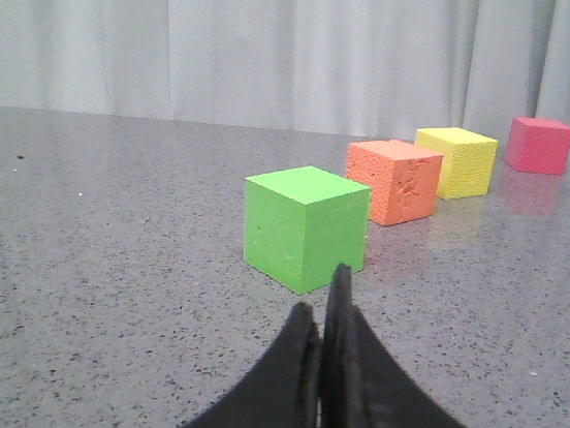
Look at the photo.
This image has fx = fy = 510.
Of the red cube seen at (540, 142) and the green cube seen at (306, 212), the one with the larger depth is the red cube.
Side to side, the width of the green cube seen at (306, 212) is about 8.2 cm.
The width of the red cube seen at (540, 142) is 7.5 cm.
